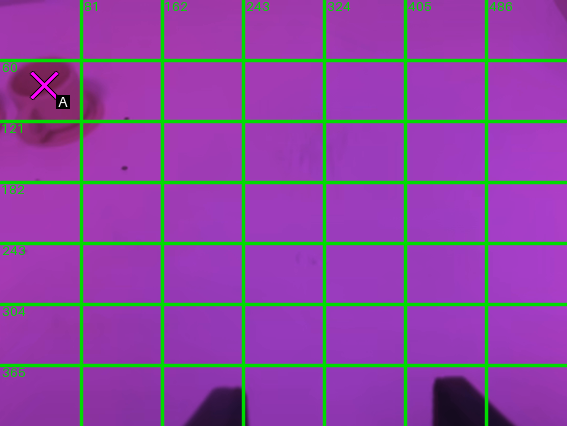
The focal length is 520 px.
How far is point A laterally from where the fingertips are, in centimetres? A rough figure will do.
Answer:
Left: 23 centimetres
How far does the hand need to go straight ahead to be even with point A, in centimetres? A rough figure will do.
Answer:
Around 38 centimetres
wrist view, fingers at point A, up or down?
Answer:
Up
